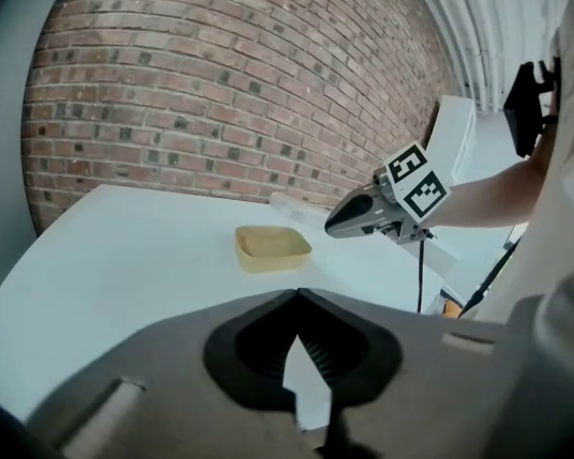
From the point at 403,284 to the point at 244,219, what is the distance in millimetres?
519

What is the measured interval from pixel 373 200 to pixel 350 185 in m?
0.682

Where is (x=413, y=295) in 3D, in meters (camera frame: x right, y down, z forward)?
(0.348, 0.195, 0.364)

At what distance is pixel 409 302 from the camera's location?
0.338m

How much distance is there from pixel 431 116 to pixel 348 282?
154.8 cm

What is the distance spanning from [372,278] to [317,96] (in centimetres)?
66.8

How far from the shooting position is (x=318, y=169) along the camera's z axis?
2.277 feet

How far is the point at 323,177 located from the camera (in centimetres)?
73.0

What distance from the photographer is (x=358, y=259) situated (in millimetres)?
476

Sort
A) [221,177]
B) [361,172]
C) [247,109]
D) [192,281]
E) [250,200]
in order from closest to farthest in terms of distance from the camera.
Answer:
[192,281], [247,109], [221,177], [250,200], [361,172]

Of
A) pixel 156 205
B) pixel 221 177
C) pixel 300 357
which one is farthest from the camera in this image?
pixel 221 177

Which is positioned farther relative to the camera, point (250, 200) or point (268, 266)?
point (250, 200)

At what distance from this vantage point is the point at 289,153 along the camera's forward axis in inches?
23.40

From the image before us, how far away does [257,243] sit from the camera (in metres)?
0.400

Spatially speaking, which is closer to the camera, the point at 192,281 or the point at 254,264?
the point at 192,281

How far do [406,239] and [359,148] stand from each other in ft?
2.209

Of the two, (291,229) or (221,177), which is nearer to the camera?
(291,229)

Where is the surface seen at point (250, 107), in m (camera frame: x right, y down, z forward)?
(-0.128, -0.397, 0.440)

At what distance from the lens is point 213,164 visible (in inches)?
19.66

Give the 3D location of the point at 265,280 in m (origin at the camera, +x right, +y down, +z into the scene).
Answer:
(-0.043, 0.099, 0.307)

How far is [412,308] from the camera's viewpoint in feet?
1.043

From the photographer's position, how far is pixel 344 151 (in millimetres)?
696

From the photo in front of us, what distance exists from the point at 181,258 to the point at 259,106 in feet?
1.662
